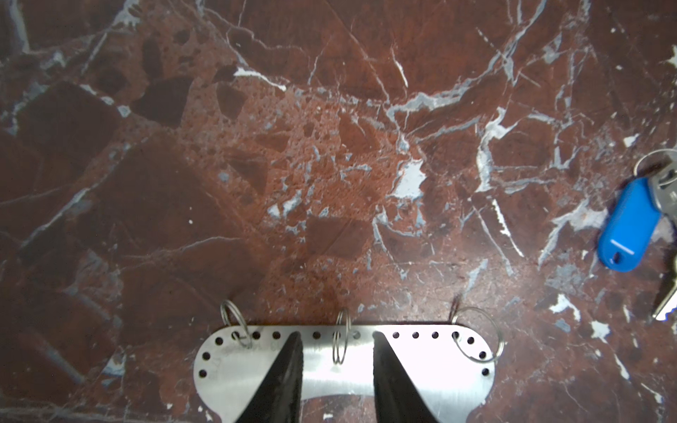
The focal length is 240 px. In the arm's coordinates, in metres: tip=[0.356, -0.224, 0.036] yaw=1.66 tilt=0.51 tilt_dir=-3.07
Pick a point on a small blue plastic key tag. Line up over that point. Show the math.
Small blue plastic key tag: pixel (619, 244)
Going straight down, the gripper lands at: (334, 319)
Offset right in the picture ≈ 0.146 m
Offset up in the picture ≈ 0.036 m
Picture right, in the arm's axes = (cos(yaw), sin(yaw)) = (cos(1.66), sin(1.66)) = (-0.089, 0.996)
Picture up, in the arm's axes = (-sin(yaw), cos(yaw)) = (-0.996, -0.089)
Move = offset right × picture right + offset up × picture up = 0.146 × (-0.089, 0.996) + 0.036 × (-0.996, -0.089) = (-0.049, 0.142) m
New position = tip + move = (0.356, -0.224) + (-0.049, 0.142) = (0.307, -0.082) m
Distance to move = √((-0.049)² + 0.142²) = 0.150 m
Lined up before moving (within 0.02 m)? 0.150 ≥ 0.02, so no
